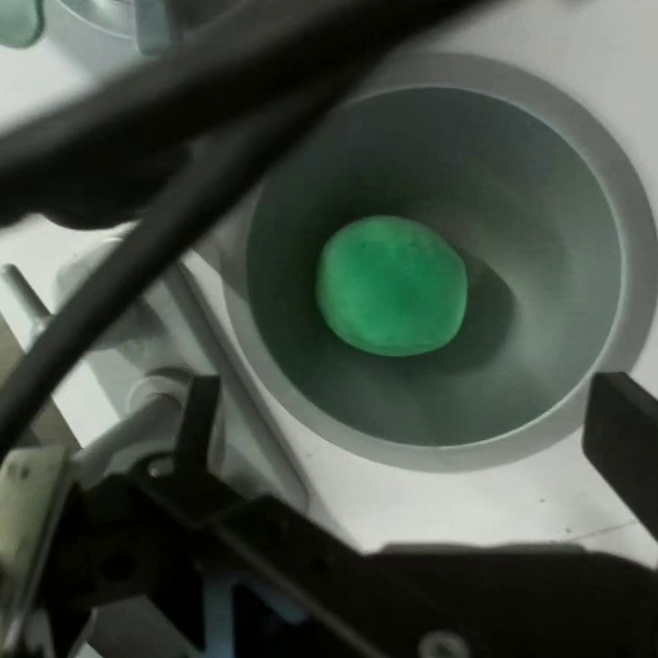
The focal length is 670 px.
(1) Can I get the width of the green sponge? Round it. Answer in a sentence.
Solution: The green sponge is approximately 6 cm in width.
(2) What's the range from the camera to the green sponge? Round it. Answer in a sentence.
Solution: From the viewpoint of this photo, the green sponge is 27 cm away.
